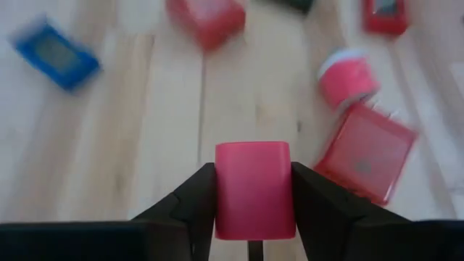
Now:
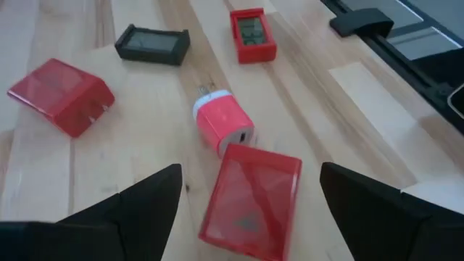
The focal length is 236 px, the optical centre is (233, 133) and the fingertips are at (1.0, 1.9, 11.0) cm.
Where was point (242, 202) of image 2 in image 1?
[360, 151]
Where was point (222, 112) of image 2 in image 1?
[357, 74]
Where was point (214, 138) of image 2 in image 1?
[341, 94]
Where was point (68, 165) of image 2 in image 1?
[200, 77]
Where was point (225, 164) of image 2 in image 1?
[350, 118]
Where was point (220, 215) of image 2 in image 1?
[340, 155]
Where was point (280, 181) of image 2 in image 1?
[396, 145]
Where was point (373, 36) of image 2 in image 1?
out of view
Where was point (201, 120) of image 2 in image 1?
[332, 76]
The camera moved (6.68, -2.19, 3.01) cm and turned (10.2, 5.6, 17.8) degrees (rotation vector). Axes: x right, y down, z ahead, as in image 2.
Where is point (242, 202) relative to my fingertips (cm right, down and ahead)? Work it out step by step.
Same point in image 1: (360, 151)
Lens distortion: small
With the camera's turn undone = (360, 151) rotated by (-10.2, -5.6, -17.8) degrees = (339, 156)
Shift in x = 339 - 242 = 97 px
Pixels from centre = 339 - 233 = 106 px
Depth = (focal length × move right - pixels from centre × move ahead) / shift = (236 × 6.68 - 106 × 3.01) / 97 = (1576.48 - 319.06) / 97 = 1257.42 / 97 = 13.0 cm
Right of the camera = (x - centre x) × depth / focal length = (242 - 233) × 13.0 / 236 = 0.5 cm
Down from the camera = (y - centre y) × depth / focal length = (202 - 133) × 13.0 / 236 = 3.8 cm
From the fingertips = (right, down, depth) - fingertips = (0.5, 3.8, 13.0) - (1.0, 1.9, 11.0) = (-0.5, 1.9, 2.0) cm
Between the fingers? no
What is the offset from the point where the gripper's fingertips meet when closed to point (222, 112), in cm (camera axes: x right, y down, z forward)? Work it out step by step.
Same point in image 1: (357, 74)
Lens distortion: small
With the camera's turn undone = (357, 74) rotated by (-10.2, -5.6, -17.8) degrees = (310, 89)
Shift in x = 310 - 222 = 88 px
Pixels from centre = 310 - 233 = 77 px
Depth = (focal length × move right - pixels from centre × move ahead) / shift = (236 × 6.68 - 77 × 3.01) / 88 = (1576.48 - 231.77) / 88 = 1344.71 / 88 = 15.3 cm
Right of the camera = (x - centre x) × depth / focal length = (222 - 233) × 15.3 / 236 = -0.7 cm
Down from the camera = (y - centre y) × depth / focal length = (112 - 133) × 15.3 / 236 = -1.4 cm
From the fingertips = (right, down, depth) - fingertips = (-0.7, -1.4, 15.3) - (1.0, 1.9, 11.0) = (-1.7, -3.3, 4.3) cm
Between the fingers? no
